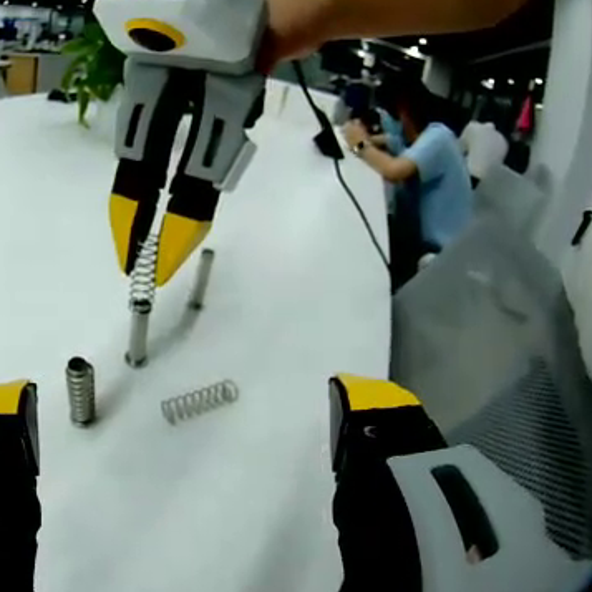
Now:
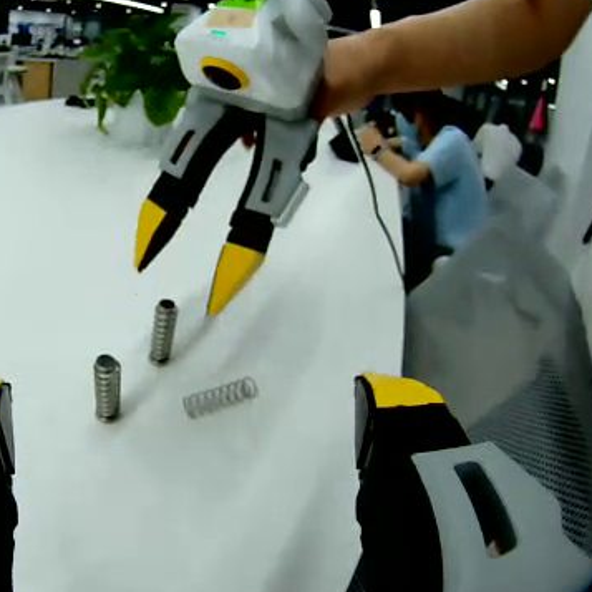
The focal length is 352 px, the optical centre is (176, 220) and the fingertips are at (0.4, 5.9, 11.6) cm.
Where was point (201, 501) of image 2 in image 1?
[183, 508]
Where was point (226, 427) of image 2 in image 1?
[207, 432]
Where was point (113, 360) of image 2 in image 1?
[85, 363]
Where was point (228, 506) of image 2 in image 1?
[209, 515]
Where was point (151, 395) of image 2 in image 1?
[128, 399]
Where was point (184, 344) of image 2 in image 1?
[160, 344]
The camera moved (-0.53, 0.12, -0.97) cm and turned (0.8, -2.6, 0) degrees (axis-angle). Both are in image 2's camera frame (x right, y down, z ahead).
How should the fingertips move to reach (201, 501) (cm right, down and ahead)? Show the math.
Same point in image 1: (183, 508)
Lens distortion: too large to triangulate
Estimated depth ≈ 15.8 cm
Right of the camera ≈ 1.4 cm
Down from the camera ≈ 16.6 cm
From the fingertips = (right, down, depth) - fingertips = (1.4, 16.6, 15.8) - (0.4, 5.9, 11.6) = (1.0, 10.7, 4.2) cm
Would closing now pinch that exact spot? no
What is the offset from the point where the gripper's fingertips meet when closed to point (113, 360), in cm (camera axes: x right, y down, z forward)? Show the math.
Same point in image 1: (85, 363)
Lens distortion: too large to triangulate
Estimated depth ≈ 18.3 cm
Right of the camera ≈ -3.5 cm
Down from the camera ≈ 7.8 cm
From the fingertips = (right, down, depth) - fingertips = (-3.5, 7.8, 18.3) - (0.4, 5.9, 11.6) = (-3.9, 1.9, 6.7) cm
Would closing now pinch that exact spot? no
